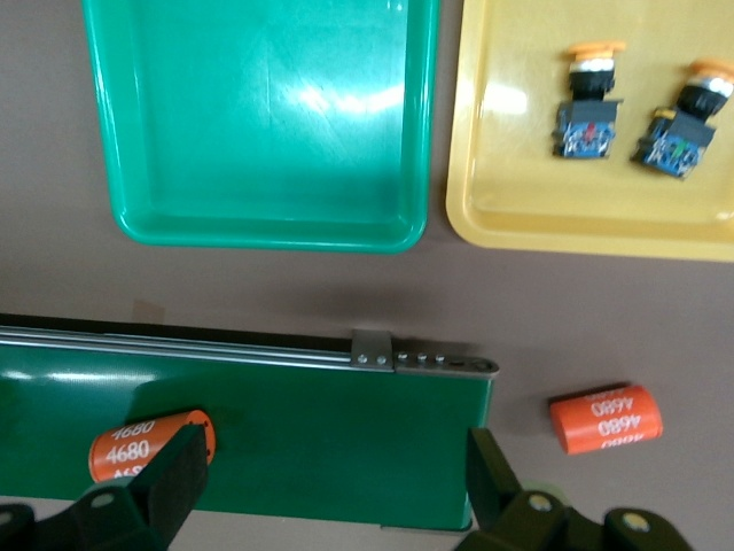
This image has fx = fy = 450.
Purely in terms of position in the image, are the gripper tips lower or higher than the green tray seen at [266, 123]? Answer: Lower.
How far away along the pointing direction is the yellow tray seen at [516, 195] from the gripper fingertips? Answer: 211 mm.
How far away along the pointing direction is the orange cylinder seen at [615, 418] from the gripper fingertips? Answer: 210 mm.
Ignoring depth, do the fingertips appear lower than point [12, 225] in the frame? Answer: Yes.
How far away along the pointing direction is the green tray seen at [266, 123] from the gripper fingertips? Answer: 210 mm.
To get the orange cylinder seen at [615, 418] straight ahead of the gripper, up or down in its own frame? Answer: Down.
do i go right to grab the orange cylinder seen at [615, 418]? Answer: Yes.
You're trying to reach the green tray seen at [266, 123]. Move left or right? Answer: Left.
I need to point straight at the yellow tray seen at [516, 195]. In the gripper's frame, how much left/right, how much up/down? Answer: Right by 133 mm, up by 103 mm.
